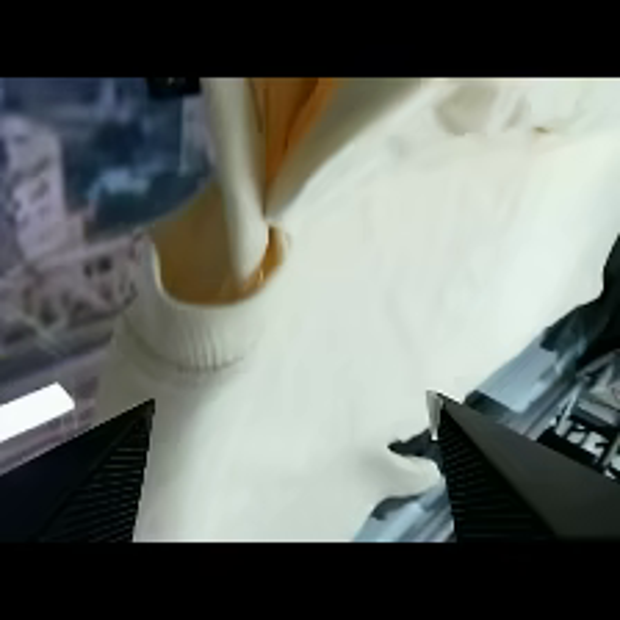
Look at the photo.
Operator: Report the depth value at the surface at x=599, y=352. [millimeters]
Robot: 994 mm
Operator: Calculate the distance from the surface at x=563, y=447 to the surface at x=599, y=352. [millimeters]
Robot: 219 mm
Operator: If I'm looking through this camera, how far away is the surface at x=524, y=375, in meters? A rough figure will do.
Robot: 0.76 m
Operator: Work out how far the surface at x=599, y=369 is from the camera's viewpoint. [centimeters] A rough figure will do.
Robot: 100 cm
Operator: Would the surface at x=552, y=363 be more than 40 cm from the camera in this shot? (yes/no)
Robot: yes
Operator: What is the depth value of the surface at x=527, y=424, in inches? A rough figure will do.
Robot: 33 in
